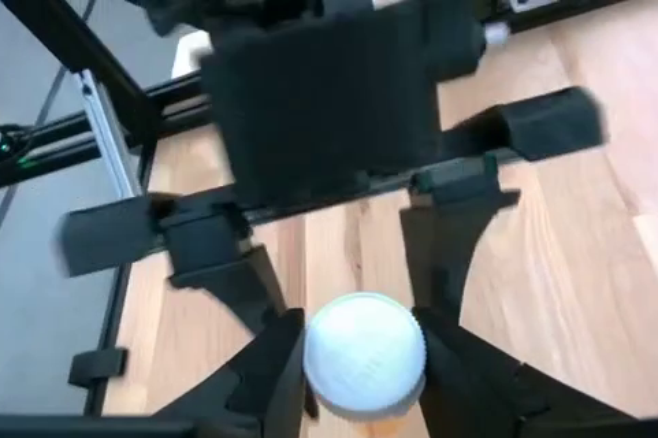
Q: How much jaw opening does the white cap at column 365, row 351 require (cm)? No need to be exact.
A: 3 cm
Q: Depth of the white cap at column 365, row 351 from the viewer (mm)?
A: 93 mm
